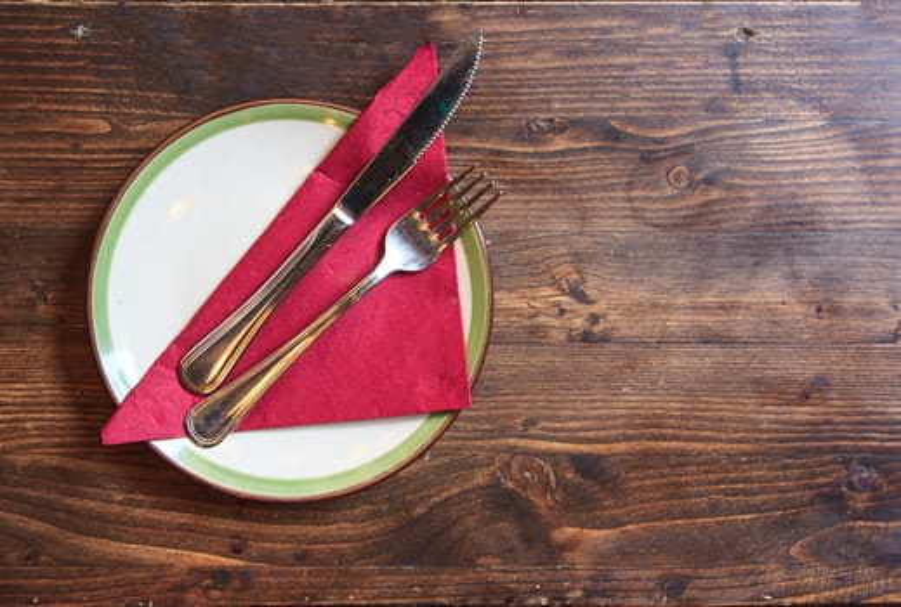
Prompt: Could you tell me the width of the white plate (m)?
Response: 0.20 m.

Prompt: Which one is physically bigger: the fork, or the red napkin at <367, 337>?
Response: The red napkin.

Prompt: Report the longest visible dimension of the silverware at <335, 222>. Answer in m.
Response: 0.23 m.

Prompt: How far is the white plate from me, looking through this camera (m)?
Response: 0.73 m.

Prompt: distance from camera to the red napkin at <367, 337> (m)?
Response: 0.73 m.

